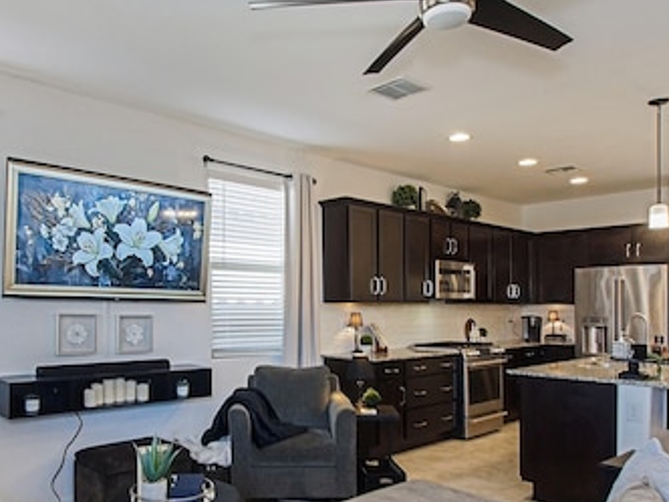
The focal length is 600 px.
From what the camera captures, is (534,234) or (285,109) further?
(534,234)

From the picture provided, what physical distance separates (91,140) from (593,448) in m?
3.96

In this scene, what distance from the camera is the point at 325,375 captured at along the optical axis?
14.7 ft

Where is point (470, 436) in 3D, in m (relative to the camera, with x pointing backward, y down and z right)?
(-6.10, 1.91, 1.37)

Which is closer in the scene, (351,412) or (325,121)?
(351,412)

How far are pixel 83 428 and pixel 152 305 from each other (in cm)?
99

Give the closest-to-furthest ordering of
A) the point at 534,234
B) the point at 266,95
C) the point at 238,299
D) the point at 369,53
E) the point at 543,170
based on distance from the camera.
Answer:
the point at 369,53, the point at 266,95, the point at 238,299, the point at 543,170, the point at 534,234

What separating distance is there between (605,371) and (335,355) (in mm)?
2262

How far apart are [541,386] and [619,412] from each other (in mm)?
552

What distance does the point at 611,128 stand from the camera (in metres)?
5.11

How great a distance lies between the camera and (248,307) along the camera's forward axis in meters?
5.09

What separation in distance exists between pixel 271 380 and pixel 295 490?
0.85m

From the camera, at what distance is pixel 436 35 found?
11.0 feet

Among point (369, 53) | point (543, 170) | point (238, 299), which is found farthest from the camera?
point (543, 170)

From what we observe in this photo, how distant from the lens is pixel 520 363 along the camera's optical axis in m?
7.28

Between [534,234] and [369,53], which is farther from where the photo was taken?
[534,234]

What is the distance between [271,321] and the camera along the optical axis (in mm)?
5225

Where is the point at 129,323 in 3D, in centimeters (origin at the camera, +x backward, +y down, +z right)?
(-421, 53, -149)

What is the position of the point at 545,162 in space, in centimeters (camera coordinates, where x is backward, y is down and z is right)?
(-624, -85, 207)

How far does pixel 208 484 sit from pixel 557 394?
254cm

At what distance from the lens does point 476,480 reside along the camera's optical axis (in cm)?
461

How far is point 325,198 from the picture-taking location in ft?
19.2

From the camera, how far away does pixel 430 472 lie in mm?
4848
